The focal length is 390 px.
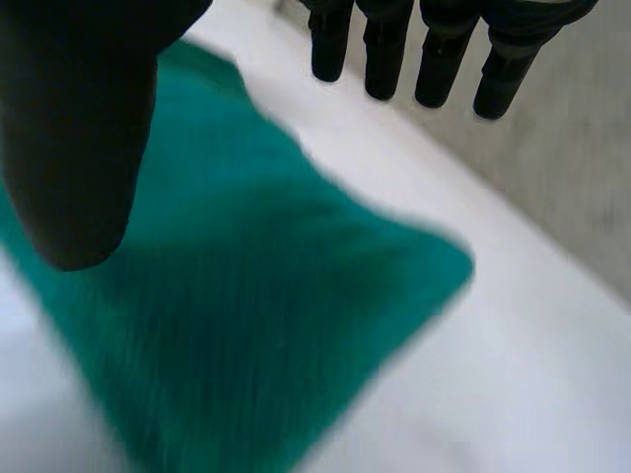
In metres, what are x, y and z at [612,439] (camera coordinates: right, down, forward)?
(0.194, 0.134, 0.249)

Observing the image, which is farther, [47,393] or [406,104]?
[406,104]

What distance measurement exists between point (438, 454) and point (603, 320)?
372mm

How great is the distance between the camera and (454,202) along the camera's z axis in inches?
18.08

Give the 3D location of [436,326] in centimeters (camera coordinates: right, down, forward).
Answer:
(7.8, 5.8, 24.3)

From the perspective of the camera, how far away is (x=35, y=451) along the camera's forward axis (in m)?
0.103

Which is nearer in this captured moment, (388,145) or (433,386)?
(433,386)

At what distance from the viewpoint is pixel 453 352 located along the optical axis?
0.231m

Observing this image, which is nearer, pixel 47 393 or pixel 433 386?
pixel 47 393

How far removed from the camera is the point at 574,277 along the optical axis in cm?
49.9

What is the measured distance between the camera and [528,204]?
60.0cm

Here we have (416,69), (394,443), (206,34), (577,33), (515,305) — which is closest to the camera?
(394,443)

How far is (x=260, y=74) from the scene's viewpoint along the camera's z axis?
1.474 feet

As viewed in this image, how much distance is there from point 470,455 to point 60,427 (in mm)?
168

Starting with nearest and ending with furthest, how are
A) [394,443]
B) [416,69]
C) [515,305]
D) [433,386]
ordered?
[394,443] < [433,386] < [515,305] < [416,69]

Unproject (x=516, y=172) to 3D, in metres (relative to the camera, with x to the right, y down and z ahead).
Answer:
(0.320, -0.095, 0.607)

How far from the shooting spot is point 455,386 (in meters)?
0.209

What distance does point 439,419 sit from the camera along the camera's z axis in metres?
0.185

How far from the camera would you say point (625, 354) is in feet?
1.248

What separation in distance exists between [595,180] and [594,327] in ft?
0.834

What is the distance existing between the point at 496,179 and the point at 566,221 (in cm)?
11.8

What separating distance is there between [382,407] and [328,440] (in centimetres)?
3.6

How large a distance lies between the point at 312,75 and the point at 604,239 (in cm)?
47.8
